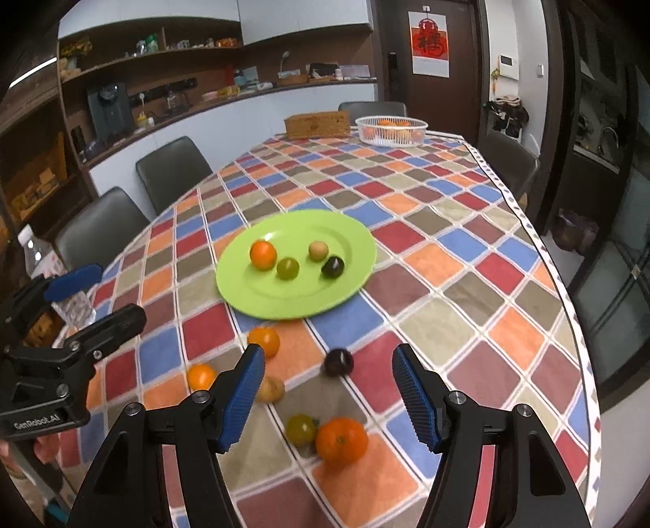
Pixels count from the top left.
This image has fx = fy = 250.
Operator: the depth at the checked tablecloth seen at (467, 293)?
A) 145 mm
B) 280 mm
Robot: B)
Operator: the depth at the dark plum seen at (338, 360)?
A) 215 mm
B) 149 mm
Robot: A)
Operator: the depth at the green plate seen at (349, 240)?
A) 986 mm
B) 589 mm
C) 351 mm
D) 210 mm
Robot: C)
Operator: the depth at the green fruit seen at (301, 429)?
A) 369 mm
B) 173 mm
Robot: B)
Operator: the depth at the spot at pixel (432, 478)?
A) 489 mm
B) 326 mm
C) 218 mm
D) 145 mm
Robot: D)
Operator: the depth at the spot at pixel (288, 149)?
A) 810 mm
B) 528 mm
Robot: A)
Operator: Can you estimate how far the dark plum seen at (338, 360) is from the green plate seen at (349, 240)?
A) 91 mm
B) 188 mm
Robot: B)
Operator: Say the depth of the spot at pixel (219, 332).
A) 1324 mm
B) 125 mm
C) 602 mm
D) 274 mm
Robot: D)
